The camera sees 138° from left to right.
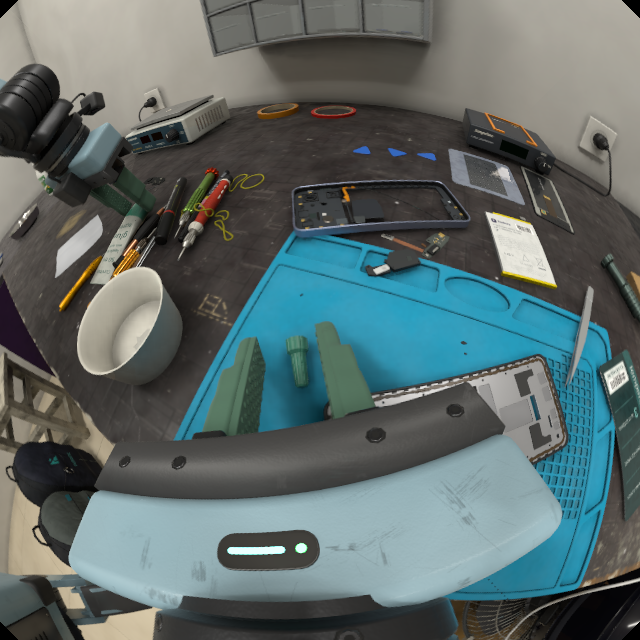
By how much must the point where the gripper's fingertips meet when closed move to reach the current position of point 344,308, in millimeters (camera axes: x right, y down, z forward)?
(35, -22, 33)

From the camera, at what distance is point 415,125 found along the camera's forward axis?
375mm

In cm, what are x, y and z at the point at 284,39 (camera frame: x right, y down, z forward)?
(-6.0, -47.6, 26.5)

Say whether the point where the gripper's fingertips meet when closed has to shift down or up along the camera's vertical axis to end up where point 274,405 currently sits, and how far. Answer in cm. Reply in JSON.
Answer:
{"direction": "down", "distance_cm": 3.8}

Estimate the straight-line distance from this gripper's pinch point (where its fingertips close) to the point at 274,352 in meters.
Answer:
0.03

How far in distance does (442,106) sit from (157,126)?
1.999 feet

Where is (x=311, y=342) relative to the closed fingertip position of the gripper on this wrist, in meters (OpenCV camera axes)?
(0.012, 0.000, 0.022)

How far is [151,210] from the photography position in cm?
26.9

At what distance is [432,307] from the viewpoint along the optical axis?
7.03 inches

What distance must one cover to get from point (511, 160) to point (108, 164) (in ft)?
1.85

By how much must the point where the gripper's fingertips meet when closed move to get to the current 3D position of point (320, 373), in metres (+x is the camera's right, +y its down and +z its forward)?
(0.018, 0.019, 0.011)

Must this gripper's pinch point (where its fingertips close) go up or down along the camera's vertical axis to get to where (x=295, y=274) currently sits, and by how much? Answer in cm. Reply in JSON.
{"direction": "up", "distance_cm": 5.0}

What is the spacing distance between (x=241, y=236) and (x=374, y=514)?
246 mm

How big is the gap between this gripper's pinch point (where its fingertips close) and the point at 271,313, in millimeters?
44

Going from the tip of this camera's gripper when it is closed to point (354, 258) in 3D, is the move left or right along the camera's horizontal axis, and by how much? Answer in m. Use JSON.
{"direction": "right", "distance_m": 0.046}

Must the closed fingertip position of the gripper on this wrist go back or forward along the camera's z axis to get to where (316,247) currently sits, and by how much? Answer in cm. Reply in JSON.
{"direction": "forward", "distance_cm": 6.8}

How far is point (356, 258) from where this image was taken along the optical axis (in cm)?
20.9

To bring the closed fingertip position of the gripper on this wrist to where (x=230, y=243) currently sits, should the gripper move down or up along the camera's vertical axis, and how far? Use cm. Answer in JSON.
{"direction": "up", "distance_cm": 8.7}

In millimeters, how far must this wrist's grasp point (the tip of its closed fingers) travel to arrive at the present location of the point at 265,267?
90

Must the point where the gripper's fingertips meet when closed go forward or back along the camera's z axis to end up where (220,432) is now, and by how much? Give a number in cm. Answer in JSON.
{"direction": "back", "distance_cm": 7.4}
